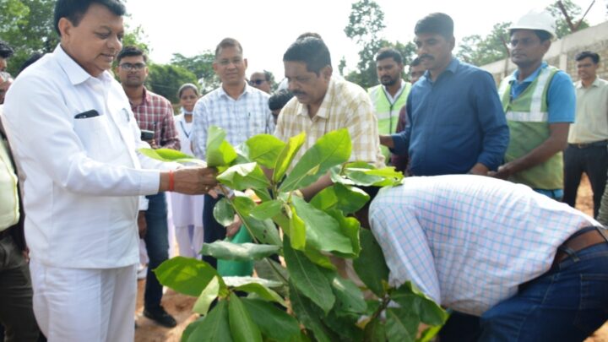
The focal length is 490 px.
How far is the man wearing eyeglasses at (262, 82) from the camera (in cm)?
605.1
